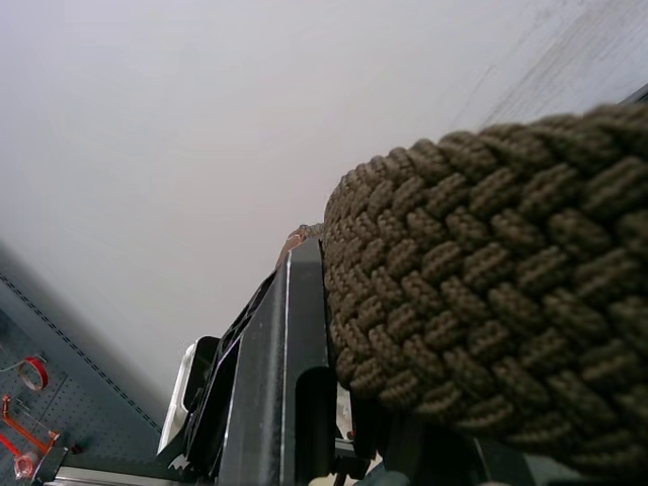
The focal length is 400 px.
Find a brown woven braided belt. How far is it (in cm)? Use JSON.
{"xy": [487, 252], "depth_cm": 6.0}
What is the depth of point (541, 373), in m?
0.056
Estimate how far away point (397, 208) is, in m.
0.063
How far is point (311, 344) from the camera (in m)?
0.063
